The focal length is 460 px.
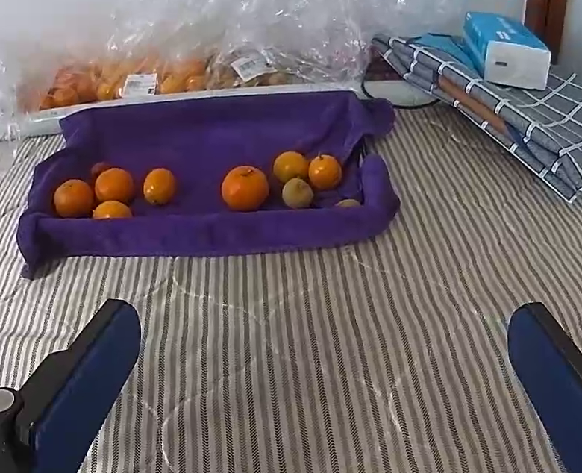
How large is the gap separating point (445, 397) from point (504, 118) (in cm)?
29.9

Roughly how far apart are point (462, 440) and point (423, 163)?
0.976ft

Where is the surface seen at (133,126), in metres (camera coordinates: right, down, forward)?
(-0.193, -0.129, 0.526)

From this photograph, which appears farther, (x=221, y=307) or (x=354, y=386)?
(x=221, y=307)

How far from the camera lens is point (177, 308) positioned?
1.180 feet

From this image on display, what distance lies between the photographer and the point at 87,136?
49.3cm

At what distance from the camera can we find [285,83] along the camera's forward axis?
1.873 feet

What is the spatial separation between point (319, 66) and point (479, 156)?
0.223m

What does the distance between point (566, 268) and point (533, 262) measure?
0.105 feet

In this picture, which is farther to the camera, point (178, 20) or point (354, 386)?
point (178, 20)

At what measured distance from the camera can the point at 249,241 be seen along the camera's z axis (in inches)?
15.18

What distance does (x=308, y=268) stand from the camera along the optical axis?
14.95 inches

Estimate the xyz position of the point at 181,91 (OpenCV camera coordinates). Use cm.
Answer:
(-14.7, -18.8, 57.7)

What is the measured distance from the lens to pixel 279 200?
43.2cm

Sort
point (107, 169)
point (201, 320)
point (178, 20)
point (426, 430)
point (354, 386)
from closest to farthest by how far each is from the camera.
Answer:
point (426, 430), point (354, 386), point (201, 320), point (107, 169), point (178, 20)

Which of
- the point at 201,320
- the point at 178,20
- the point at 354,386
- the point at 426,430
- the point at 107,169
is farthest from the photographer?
the point at 178,20

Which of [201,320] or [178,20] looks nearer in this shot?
[201,320]

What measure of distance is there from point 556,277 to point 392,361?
0.164 meters

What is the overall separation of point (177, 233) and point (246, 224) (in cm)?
6.0

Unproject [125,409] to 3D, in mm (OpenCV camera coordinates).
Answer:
(-116, 124, 294)

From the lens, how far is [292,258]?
1.276 ft

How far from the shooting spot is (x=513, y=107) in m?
0.426

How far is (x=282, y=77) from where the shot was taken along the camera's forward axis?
57.7cm
